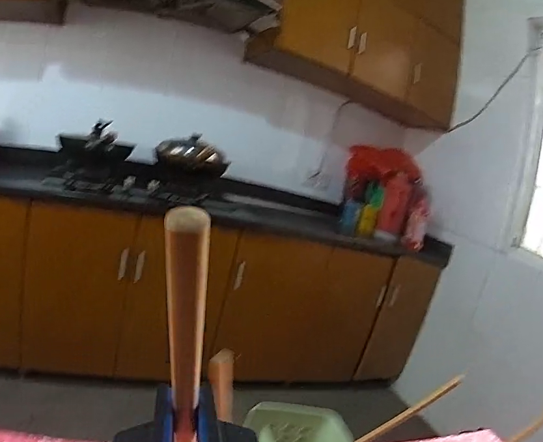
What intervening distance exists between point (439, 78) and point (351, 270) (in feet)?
3.847

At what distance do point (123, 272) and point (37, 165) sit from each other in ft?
2.284

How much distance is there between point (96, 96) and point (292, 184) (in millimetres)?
1054

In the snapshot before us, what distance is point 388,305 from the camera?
181.3 centimetres

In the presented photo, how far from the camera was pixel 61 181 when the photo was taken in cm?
127.3

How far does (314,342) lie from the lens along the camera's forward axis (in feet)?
5.562

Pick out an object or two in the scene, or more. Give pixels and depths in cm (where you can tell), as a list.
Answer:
- pale green perforated utensil holder (295,427): 33.4 cm
- wooden chopstick (185,317)

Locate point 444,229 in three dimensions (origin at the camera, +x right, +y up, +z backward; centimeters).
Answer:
(92.2, -0.6, -199.1)

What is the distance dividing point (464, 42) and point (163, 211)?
193.0cm

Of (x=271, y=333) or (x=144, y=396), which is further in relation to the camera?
(x=271, y=333)

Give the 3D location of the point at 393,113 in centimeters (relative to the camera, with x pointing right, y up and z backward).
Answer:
(69.5, 61.0, -212.2)

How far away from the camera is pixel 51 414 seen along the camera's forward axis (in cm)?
108.3

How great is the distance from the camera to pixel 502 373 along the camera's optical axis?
1.492 m

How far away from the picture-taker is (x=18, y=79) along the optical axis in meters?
1.434

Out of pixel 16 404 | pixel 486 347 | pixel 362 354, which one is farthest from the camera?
pixel 362 354

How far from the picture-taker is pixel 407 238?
1933mm

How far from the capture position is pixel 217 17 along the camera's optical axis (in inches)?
63.34

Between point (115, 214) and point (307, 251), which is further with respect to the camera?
point (307, 251)
